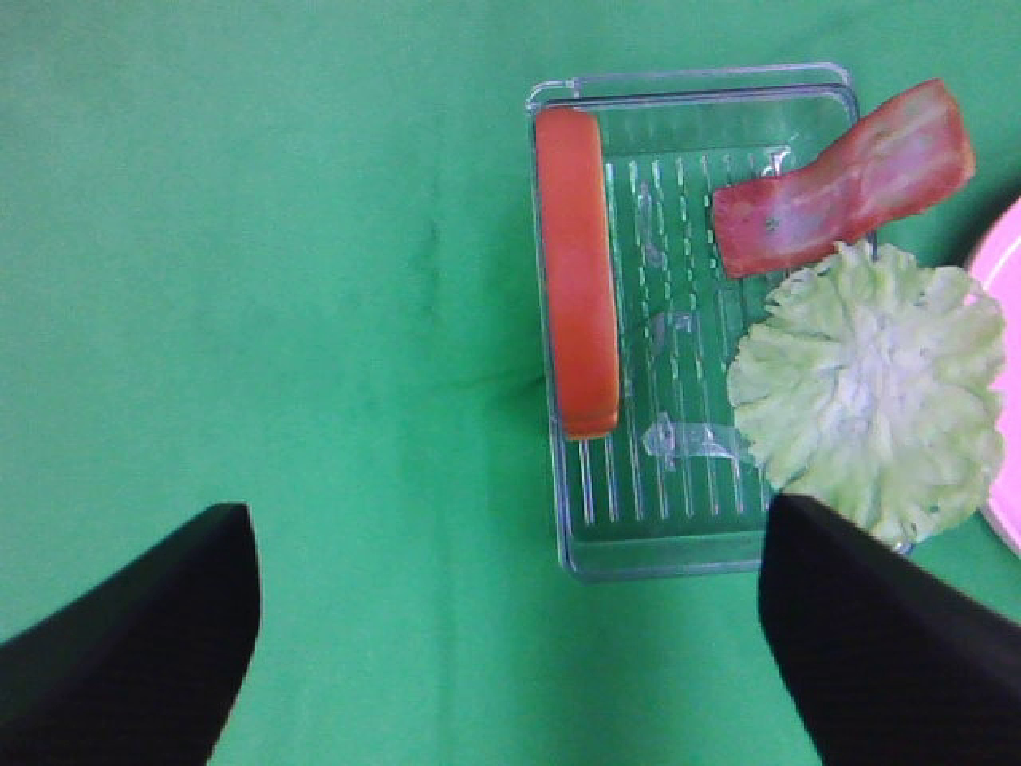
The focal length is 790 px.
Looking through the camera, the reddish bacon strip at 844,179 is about 32 cm away.
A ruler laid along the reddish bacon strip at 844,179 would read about 11 cm.
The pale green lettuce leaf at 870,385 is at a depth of 31 cm.
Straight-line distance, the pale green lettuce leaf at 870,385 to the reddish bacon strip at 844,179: 8 cm.
